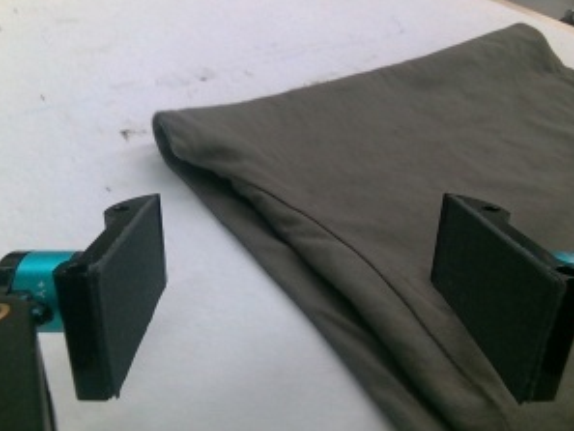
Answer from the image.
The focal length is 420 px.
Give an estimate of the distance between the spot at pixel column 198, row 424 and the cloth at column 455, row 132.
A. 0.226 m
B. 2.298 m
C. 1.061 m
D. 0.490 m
A.
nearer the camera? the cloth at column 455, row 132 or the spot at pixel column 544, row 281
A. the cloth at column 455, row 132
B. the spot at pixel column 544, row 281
B.
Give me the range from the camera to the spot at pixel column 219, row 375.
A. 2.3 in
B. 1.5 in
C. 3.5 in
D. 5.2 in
D.
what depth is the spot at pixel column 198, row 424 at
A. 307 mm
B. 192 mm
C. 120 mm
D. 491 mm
C.
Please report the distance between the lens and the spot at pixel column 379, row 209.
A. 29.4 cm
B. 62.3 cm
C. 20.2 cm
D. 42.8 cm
C.
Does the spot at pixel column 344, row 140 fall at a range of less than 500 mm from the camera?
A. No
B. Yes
B.
